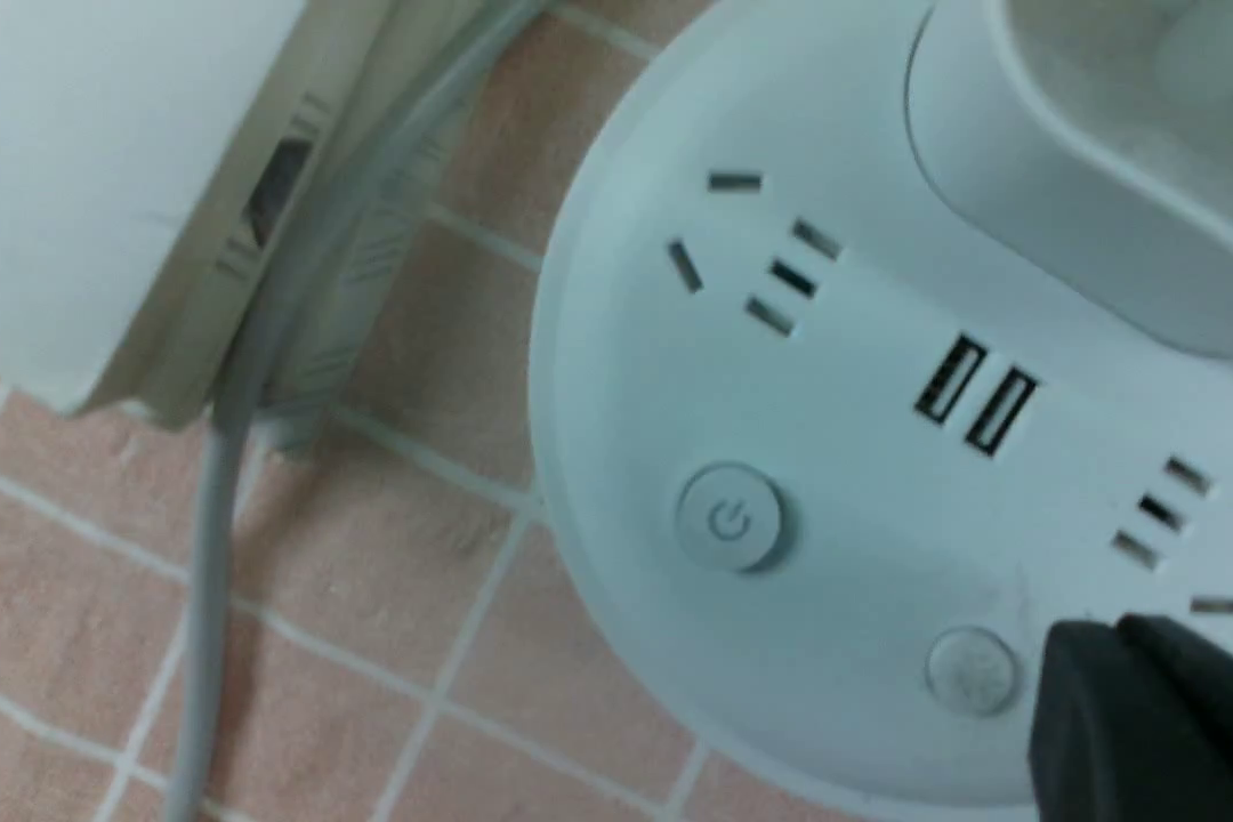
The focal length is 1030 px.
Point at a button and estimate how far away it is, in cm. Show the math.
Pixel: (731, 517)
Edges: (676, 517), (781, 517)
Size in the image = 781 − 676 = 105 px
Actual size ≈ 1.6 cm
Distance from the camera = focal length × actual size / size in the image = 1030 × 1.6 / 105 = 15.7 cm
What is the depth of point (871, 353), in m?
0.152
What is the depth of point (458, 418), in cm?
18.6
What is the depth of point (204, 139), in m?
0.148
